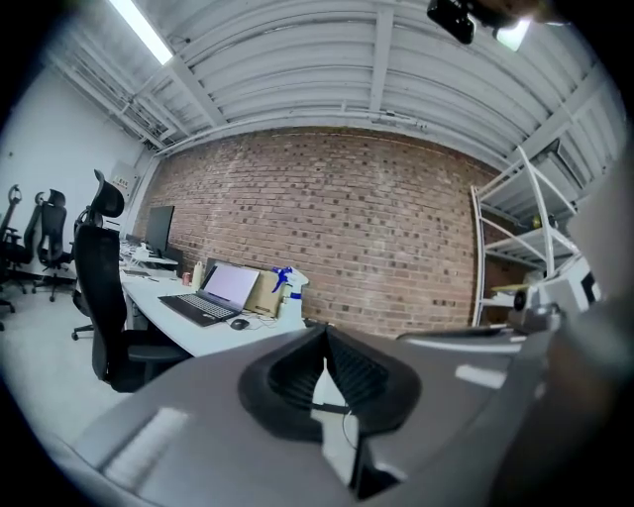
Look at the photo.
How far is point [328, 193] located from point [441, 203], in inches? Digits only.
=> 37.0
How far do you reckon point [420, 230] is from point [399, 256], in inches? Digits only.
=> 10.8
From where this photo was taken, how far away is point [420, 230], in inches? Digits only.
=> 39.1
If I'm looking through this camera, how far away is point [399, 256], in inches? Digits only.
=> 38.7
